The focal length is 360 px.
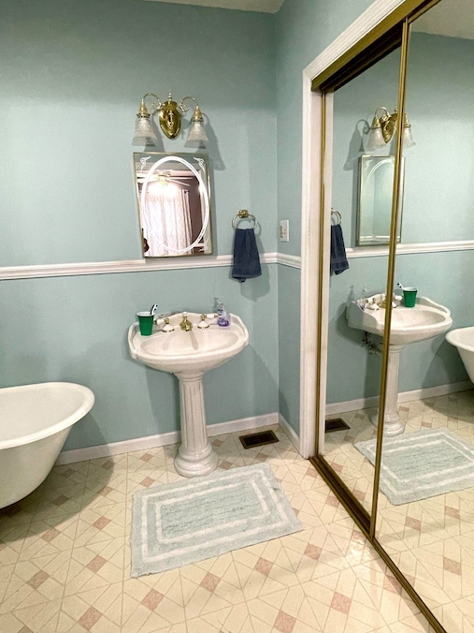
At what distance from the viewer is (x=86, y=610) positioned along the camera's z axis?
139cm

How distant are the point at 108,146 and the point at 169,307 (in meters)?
0.93

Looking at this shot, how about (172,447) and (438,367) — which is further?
(172,447)

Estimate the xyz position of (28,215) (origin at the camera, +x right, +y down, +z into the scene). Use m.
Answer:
(-1.09, -0.53, 1.88)

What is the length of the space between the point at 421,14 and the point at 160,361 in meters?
1.61

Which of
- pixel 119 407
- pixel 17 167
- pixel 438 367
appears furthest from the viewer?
pixel 119 407

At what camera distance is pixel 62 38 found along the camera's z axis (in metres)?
1.75

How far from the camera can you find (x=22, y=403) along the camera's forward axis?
2.01 metres

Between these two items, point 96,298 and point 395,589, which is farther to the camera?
point 96,298

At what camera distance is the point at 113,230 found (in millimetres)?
2000

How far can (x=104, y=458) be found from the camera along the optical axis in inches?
89.7

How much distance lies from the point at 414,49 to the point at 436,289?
768 mm

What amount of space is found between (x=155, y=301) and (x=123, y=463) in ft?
3.34

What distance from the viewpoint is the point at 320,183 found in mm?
1814

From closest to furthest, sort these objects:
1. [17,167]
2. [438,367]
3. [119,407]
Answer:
[438,367], [17,167], [119,407]

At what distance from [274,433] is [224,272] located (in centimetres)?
115

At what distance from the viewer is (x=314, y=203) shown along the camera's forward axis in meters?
1.83

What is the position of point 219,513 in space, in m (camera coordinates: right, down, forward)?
(-0.09, 0.98, 1.81)

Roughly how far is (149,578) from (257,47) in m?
2.67

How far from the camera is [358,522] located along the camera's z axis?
1.72m

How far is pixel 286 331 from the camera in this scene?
2.26 m

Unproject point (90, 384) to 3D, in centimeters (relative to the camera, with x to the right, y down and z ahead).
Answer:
(-88, 40, 216)

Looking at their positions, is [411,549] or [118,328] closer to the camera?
[411,549]
